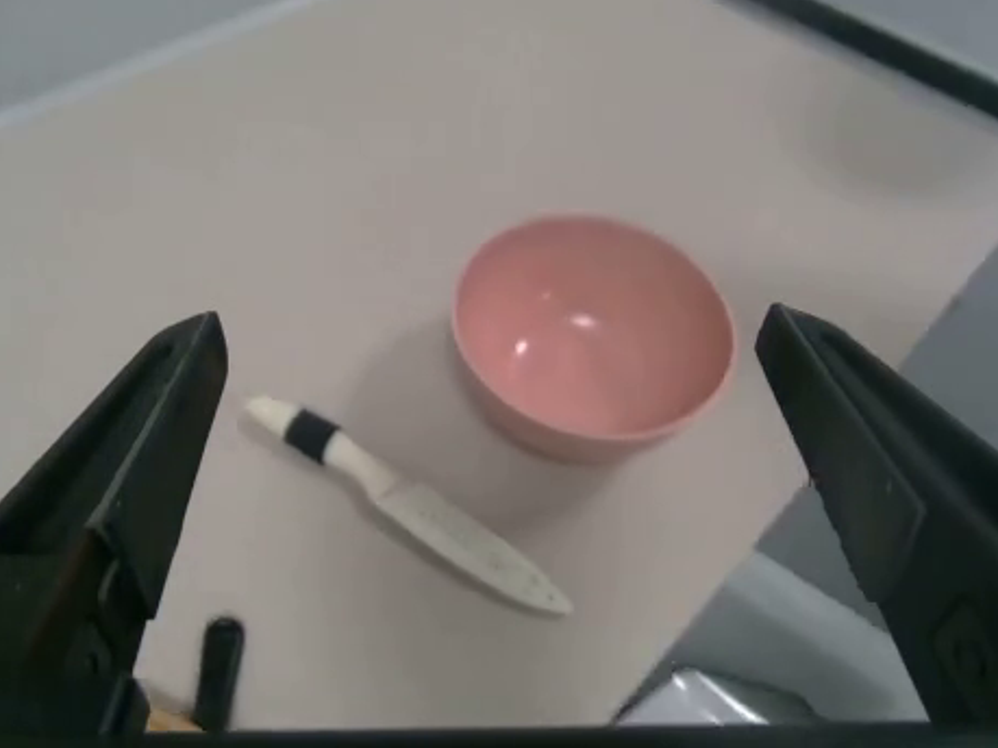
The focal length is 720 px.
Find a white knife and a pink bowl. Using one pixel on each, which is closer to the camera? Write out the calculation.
White knife: at (412, 516), depth ≈ 37.1 cm
Pink bowl: at (594, 329), depth ≈ 44.4 cm
Comparison: 37.1 < 44.4
Closer: white knife
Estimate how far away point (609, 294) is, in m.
0.443
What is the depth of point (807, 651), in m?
1.071
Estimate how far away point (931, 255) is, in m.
0.530
